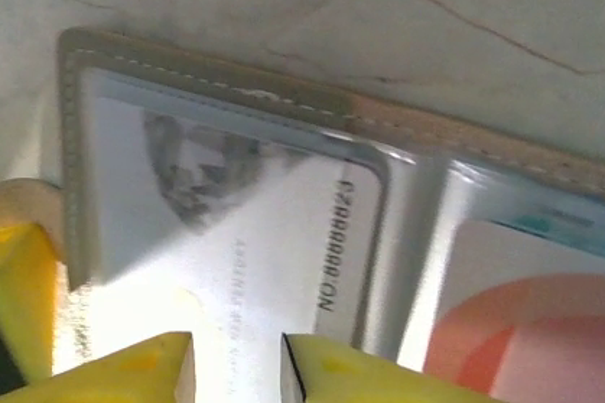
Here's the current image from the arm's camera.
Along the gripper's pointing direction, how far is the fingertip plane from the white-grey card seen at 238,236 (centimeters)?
1.8 centimeters.
